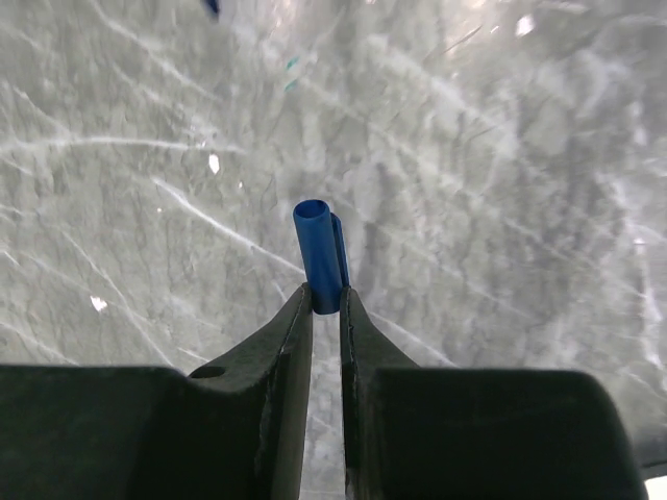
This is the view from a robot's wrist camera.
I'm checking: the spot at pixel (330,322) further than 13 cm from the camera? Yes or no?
Yes

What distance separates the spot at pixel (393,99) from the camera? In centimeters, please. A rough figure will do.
17 cm

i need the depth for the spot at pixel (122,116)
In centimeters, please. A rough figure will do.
19 cm

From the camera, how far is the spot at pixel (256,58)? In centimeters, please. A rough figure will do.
17 cm

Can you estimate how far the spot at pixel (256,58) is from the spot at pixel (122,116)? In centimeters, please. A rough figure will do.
7 cm

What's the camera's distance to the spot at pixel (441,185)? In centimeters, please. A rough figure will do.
18 cm

